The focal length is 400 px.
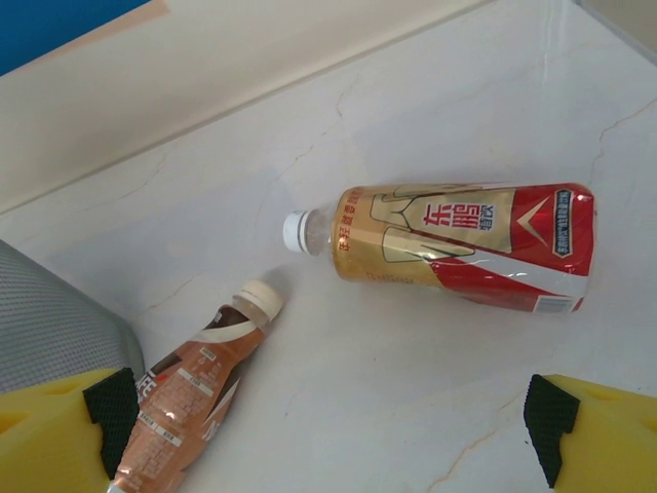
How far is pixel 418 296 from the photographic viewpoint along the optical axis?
272mm

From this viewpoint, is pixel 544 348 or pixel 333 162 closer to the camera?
pixel 544 348

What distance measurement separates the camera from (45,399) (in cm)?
7.4

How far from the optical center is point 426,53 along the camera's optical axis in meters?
0.411

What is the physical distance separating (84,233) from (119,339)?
0.633ft

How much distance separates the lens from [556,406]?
0.271 feet

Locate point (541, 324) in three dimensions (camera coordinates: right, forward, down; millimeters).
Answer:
(127, 237, 46)

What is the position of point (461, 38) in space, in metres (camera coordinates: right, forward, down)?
(0.137, 0.407, -0.211)

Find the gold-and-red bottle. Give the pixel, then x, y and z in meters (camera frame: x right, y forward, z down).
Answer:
(462, 241), at (0.072, 0.214, -0.002)

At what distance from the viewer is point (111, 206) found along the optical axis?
0.453 metres

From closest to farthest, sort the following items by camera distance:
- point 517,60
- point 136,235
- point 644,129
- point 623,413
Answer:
point 623,413 < point 644,129 < point 517,60 < point 136,235

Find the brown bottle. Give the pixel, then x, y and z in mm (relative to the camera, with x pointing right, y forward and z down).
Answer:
(195, 401), at (-77, 237, 91)

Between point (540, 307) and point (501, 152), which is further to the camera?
point (501, 152)

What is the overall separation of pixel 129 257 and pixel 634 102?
45.0cm

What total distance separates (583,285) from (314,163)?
0.249 meters

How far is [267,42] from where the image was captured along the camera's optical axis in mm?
450

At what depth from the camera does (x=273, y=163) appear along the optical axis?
398mm

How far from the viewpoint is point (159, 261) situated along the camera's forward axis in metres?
0.378

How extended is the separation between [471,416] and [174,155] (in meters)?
0.407
